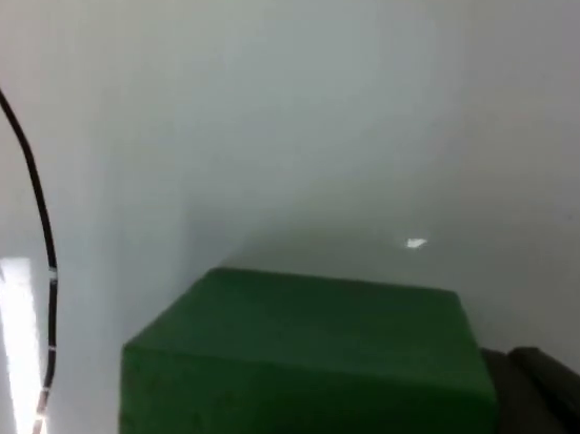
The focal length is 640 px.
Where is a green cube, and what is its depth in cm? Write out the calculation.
Position in the image: (255, 380)
Endpoints: (122, 363), (482, 363)
Apparent size = 482 - 122 = 360 px
True size ~ 5.2 cm
Distance from the camera = focal length * true size / apparent size = 640 * 5.2 / 360 = 9.2 cm
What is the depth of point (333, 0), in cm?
12.7
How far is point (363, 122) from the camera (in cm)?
12.8
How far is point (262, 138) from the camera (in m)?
0.133
